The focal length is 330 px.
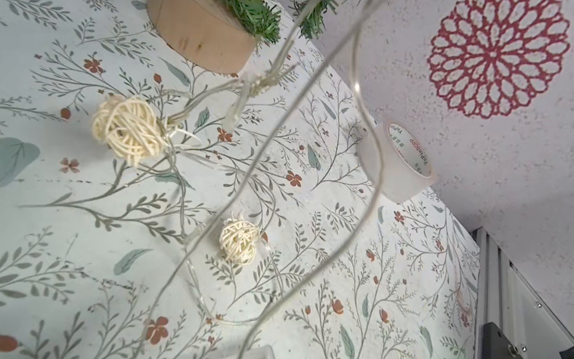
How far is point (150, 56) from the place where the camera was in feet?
0.920

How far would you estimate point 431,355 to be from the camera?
0.292 meters

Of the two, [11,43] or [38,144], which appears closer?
[38,144]

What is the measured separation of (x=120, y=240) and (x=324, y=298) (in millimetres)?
150

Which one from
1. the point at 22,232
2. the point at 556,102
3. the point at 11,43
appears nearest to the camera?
the point at 22,232

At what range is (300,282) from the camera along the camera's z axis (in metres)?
0.239

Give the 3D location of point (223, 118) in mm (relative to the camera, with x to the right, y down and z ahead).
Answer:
(-56, -49, 292)

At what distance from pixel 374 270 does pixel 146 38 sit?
281mm

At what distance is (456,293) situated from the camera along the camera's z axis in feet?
1.246

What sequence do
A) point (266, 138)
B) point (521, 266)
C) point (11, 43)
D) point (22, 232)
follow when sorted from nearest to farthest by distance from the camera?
point (22, 232) < point (11, 43) < point (266, 138) < point (521, 266)

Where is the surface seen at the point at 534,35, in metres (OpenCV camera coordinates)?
(0.332, -0.180, 0.446)

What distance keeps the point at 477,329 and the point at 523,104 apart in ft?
1.013

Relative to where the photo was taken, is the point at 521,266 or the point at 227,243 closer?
the point at 227,243

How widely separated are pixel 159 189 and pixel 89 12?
0.153 metres

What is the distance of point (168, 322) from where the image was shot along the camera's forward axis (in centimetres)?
17.6

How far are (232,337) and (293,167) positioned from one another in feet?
0.536

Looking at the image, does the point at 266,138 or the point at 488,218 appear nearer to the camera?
the point at 266,138

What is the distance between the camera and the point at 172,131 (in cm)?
25.0

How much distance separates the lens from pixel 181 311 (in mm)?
183

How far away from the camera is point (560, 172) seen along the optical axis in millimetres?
472

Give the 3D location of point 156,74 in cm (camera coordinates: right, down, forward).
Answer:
(-10.6, -7.9, 27.3)

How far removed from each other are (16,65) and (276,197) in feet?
0.617

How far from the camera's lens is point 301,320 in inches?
8.98
